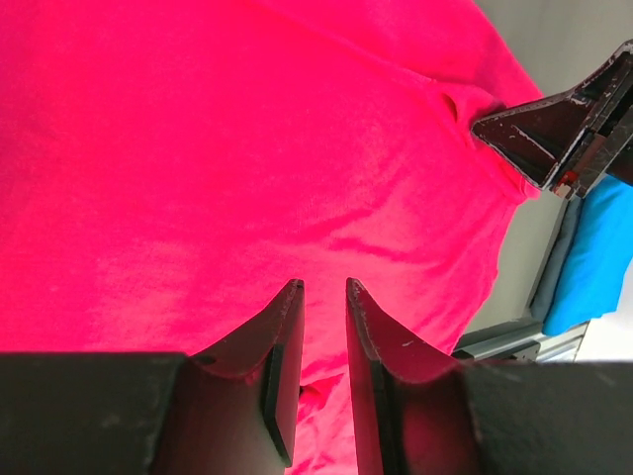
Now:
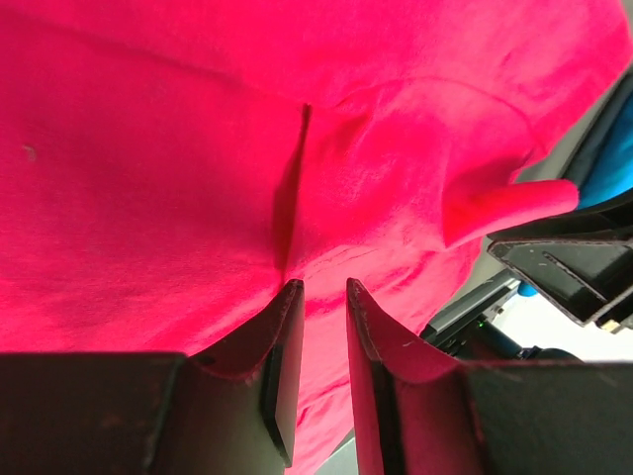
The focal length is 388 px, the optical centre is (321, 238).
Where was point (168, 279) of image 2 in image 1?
[327, 190]
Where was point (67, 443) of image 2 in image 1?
on the gripper
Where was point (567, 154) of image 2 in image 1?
[556, 210]
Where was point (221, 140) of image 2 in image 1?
[358, 126]
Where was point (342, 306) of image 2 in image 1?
[402, 265]
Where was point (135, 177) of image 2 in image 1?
[329, 133]
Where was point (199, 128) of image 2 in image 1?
[352, 119]
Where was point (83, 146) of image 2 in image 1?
[319, 115]
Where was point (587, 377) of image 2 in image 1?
on the gripper
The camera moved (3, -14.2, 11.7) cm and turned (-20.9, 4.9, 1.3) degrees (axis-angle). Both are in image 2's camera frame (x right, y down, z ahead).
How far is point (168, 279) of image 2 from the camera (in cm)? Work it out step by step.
In image 1: (327, 190)
Lens distortion: small
Without the rotation = (327, 190) rotated by (20.9, -4.9, -1.3) degrees = (289, 32)
Disparity in y = 32 - 279 = -247 px
Pixels from centre = 32 - 238 = -206 px
Depth = (focal length * move down - pixels from centre * move ahead) / disparity = (388 * (-14.2) - (-206) * 11.7) / (-247) = (-5509.6 - (-2410.2)) / (-247) = -3099.4 / (-247) = 12.5 cm
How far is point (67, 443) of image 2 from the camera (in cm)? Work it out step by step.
In image 1: it moves with the camera, so can't triangulate
Estimated depth ~ 3.0 cm
